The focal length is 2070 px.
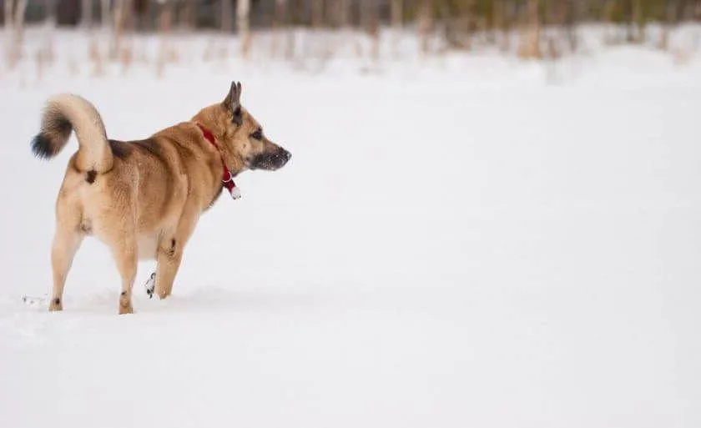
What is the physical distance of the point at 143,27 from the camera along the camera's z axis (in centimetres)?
4903

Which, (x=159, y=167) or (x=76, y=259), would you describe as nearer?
(x=159, y=167)

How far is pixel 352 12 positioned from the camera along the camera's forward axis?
50.8 meters

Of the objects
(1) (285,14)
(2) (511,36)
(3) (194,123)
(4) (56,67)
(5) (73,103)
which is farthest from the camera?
(1) (285,14)

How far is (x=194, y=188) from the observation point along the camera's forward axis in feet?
42.0

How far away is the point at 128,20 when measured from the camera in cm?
4762

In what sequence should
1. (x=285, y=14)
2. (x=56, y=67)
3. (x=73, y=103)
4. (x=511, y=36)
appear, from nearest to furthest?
(x=73, y=103)
(x=56, y=67)
(x=511, y=36)
(x=285, y=14)

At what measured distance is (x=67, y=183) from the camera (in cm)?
1091

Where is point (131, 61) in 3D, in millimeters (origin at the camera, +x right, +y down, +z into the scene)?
(-3882, -2707, 36625)

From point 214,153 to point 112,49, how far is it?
2530cm

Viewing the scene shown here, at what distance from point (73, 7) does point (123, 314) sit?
1587 inches

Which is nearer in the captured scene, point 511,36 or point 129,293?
point 129,293

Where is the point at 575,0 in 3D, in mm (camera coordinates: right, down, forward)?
(4904, -4658, 45062)

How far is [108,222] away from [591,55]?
92.7ft

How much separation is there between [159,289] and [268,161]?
4.82ft

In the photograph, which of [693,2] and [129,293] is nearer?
[129,293]

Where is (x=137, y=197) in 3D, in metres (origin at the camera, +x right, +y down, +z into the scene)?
(-1.18, -0.09, 11.45)

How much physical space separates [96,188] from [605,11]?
35.5 metres

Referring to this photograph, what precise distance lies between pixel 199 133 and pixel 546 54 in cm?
2564

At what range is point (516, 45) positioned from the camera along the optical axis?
42.6 m

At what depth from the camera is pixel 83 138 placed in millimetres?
10766

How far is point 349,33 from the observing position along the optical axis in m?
46.3

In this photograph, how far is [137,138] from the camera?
1093 inches
